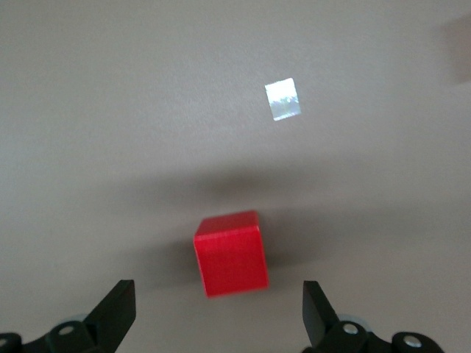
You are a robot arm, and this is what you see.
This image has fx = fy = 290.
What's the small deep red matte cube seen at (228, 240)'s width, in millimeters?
47 millimeters, roughly.
